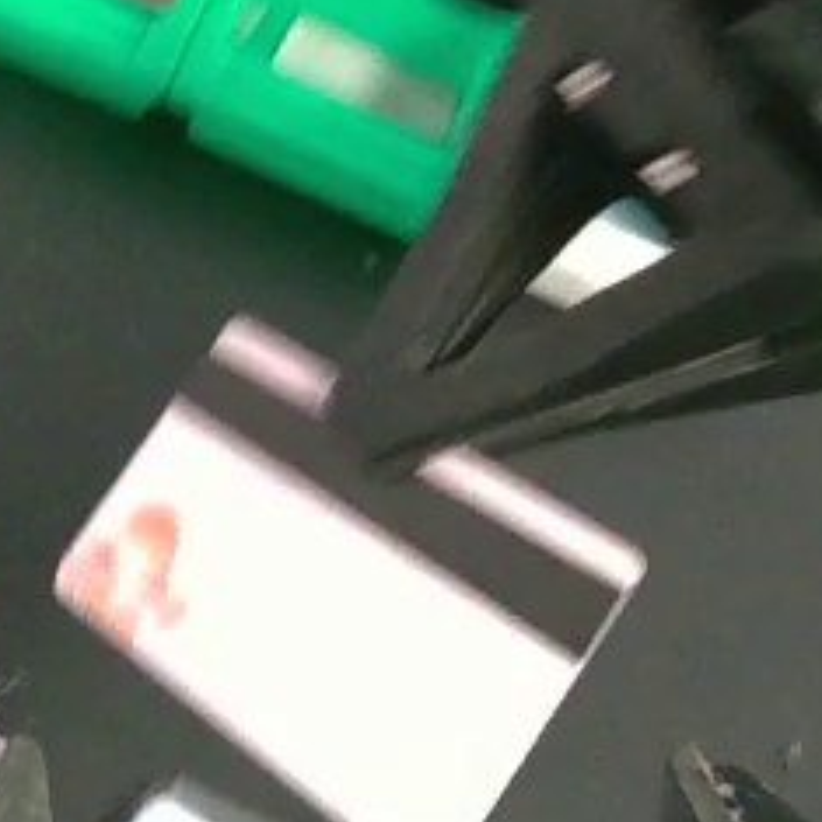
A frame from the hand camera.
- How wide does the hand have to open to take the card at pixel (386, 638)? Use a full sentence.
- The width across the card at pixel (386, 638) works out to 4.9 centimetres.
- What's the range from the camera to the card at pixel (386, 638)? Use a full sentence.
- The scene depth at the card at pixel (386, 638) is 20.3 centimetres.
